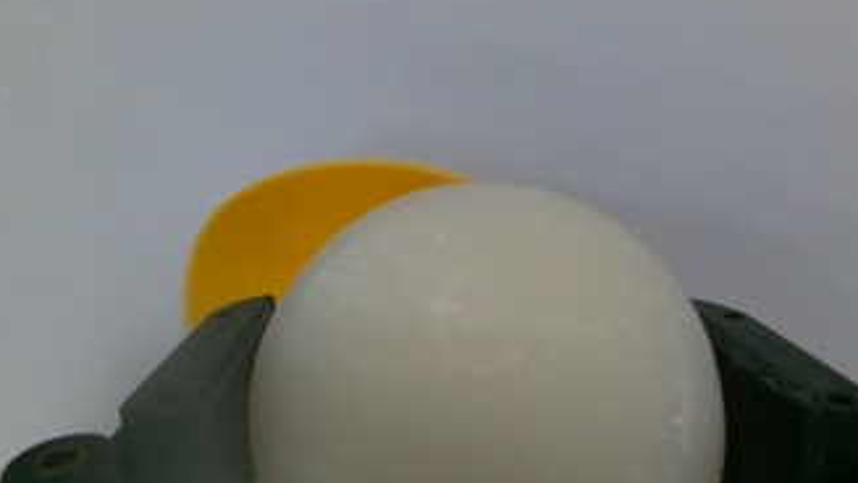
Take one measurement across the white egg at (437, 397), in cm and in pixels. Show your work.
Real size ≈ 6.5 cm
Endpoints: (253, 397), (720, 397)
Apparent size = 720 − 253 = 467 px
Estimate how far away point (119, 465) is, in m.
0.067
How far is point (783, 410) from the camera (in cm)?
7.1
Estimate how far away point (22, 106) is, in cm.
21.8
